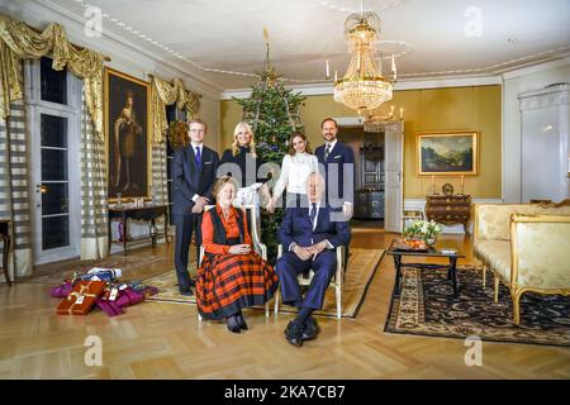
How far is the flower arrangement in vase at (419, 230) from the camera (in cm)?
421.5
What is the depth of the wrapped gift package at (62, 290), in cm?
390.4
